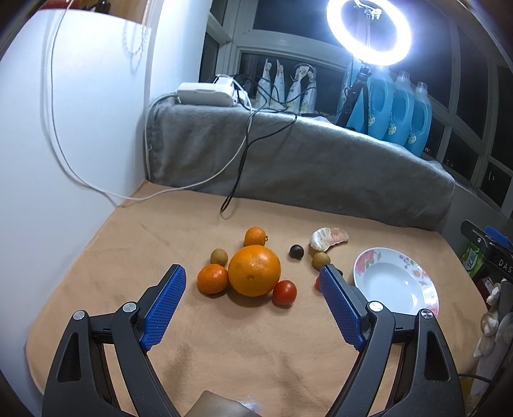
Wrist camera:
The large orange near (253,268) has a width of 0.061 m.
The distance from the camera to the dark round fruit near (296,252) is 0.301 m.
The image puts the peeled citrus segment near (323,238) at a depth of 0.319 m.
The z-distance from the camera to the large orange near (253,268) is 0.207 m.
